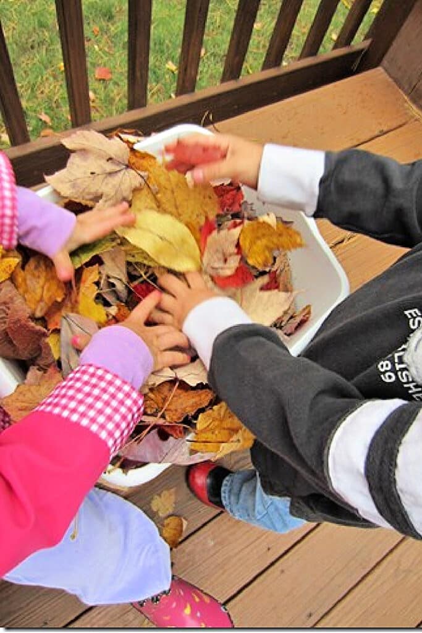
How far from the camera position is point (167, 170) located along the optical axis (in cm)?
79

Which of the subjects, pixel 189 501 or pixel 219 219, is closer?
pixel 219 219

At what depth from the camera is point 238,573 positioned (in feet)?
3.70

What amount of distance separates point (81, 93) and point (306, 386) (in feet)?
2.78

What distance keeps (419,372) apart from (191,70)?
3.01 feet

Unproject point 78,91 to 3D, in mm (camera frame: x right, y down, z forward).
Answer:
(-263, -445, 1192)

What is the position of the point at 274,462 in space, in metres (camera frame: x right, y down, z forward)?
(0.09, 0.20, 0.82)

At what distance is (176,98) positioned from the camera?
4.42 ft

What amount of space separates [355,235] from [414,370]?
2.42ft

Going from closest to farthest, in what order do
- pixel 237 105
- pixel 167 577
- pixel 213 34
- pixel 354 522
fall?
1. pixel 354 522
2. pixel 167 577
3. pixel 237 105
4. pixel 213 34

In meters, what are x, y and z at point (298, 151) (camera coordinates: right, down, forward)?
(0.12, -0.22, 0.81)

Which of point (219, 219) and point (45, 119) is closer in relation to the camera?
point (219, 219)

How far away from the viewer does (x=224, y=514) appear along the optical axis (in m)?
1.16

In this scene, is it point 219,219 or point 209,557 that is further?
point 209,557

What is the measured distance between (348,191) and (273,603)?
0.77m

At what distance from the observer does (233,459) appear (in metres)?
1.21

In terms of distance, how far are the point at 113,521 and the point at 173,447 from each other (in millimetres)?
248

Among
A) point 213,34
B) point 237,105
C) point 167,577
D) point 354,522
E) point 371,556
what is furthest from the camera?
point 213,34

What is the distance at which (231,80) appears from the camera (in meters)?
1.39

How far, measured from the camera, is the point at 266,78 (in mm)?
1417

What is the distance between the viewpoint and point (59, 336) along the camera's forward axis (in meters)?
0.73

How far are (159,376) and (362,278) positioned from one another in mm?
718

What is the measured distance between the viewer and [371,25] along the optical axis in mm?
1542
